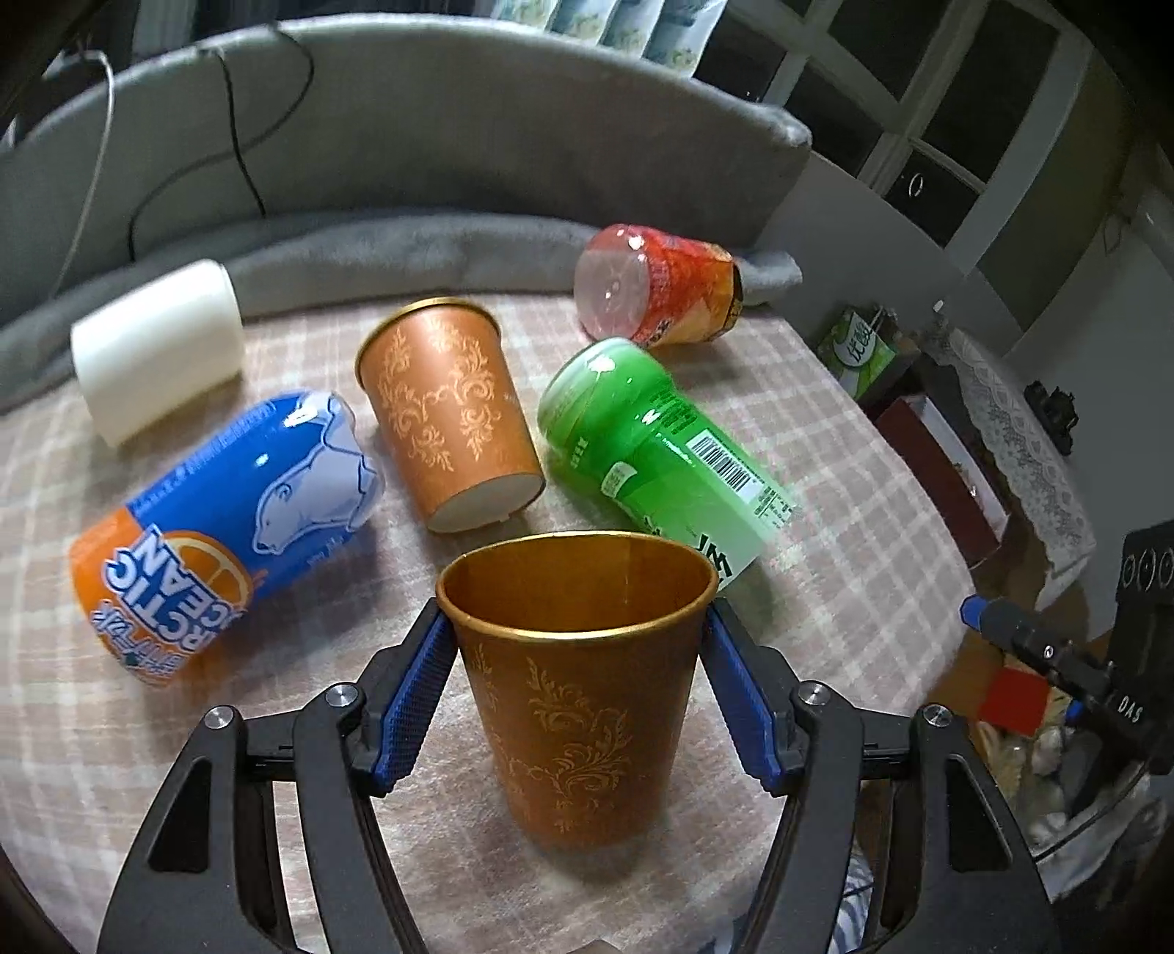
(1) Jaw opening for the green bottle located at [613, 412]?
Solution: 5.5cm
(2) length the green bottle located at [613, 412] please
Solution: 11.5cm
